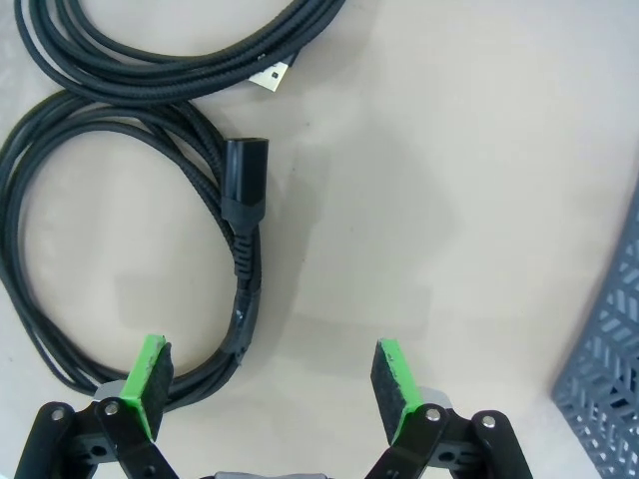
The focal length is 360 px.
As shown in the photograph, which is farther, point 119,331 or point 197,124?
point 119,331

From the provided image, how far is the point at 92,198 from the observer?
5.78 inches

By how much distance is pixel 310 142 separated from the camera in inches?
5.79

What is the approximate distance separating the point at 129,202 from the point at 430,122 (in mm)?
139

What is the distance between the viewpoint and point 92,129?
0.131 meters

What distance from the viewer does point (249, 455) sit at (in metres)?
0.203

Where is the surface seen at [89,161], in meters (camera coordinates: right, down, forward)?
(-0.106, -0.040, 0.141)

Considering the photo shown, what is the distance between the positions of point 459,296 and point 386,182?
0.071 meters

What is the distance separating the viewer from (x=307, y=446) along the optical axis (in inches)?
7.95

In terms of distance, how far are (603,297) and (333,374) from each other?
177 mm

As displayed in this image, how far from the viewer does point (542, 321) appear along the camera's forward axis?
18.6cm

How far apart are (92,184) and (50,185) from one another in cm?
2.7

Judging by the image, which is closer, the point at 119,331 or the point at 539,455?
the point at 119,331

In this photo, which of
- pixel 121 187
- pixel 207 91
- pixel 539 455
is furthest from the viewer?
pixel 539 455

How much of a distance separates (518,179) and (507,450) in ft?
0.425

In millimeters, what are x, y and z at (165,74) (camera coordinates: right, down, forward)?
(-61, -68, 122)

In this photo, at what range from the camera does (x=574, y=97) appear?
5.71 inches

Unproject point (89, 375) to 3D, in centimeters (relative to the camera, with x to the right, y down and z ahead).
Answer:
(-13.3, 7.4, 17.2)

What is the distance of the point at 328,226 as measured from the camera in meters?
0.159

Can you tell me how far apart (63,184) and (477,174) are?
0.646 ft

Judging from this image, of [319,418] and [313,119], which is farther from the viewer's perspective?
[319,418]

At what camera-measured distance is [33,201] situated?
0.472ft

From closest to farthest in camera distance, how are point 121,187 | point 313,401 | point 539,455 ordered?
point 121,187
point 313,401
point 539,455
